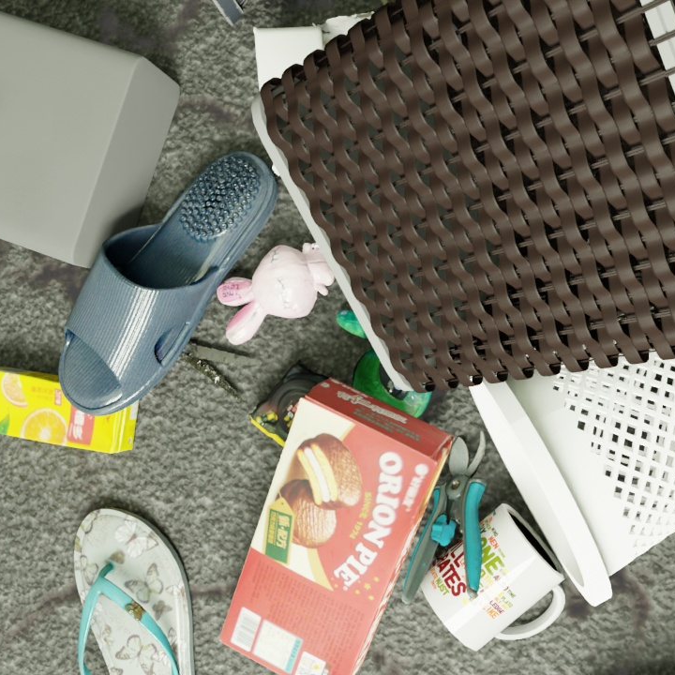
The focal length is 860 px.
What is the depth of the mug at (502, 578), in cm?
68.7
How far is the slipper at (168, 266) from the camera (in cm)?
71.8
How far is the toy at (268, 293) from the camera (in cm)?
73.6
